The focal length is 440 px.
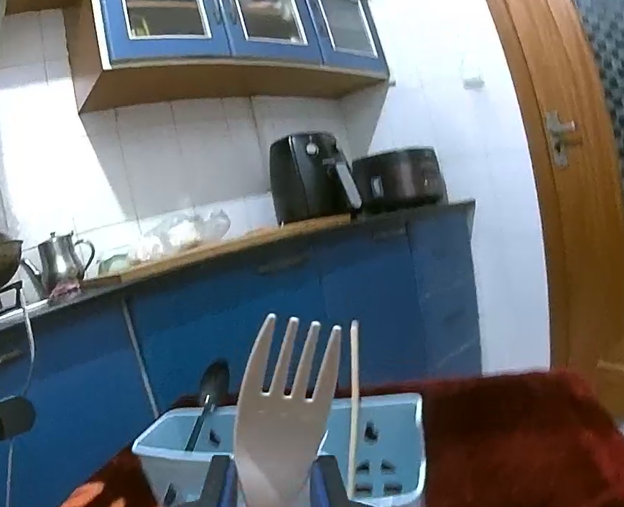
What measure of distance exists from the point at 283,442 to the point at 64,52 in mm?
1473

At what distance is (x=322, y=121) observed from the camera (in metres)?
1.811

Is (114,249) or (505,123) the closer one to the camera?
(114,249)

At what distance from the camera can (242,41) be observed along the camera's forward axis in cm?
120.1

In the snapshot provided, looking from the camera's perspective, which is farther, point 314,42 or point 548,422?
point 314,42

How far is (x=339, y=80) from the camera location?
1.583 meters

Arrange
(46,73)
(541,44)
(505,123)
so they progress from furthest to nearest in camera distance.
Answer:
(505,123) > (541,44) > (46,73)

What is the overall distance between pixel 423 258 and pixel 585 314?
60.2cm

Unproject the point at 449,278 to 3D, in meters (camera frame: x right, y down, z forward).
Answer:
(0.466, 0.072, 1.455)

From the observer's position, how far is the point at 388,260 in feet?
4.069

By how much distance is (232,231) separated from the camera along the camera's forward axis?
4.916 feet

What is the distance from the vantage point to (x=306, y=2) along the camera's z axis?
138.8 centimetres

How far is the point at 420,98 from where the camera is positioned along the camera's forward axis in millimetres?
1600

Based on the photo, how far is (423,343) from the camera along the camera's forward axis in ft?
4.393

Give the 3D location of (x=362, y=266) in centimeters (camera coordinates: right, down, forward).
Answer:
(13.3, 3.1, 116.8)

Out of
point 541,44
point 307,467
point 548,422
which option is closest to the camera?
point 307,467

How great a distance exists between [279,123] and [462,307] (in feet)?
3.130

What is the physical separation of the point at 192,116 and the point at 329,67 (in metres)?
0.489

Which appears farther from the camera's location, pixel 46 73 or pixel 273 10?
pixel 273 10

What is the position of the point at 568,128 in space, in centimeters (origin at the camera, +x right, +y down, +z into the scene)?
(81.7, -44.8, 121.4)

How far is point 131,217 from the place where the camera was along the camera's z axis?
126.7 centimetres

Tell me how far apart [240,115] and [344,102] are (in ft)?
1.727

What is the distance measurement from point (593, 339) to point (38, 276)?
5.671 feet
